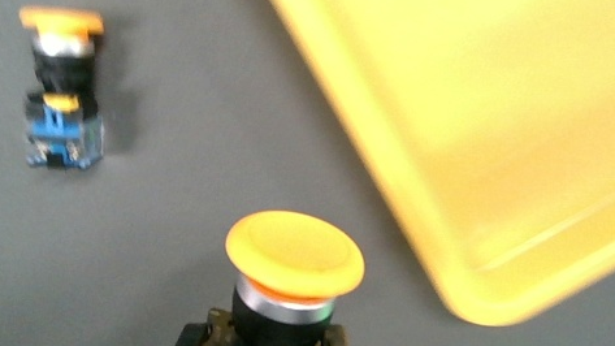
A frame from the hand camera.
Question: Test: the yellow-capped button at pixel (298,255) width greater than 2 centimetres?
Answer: yes

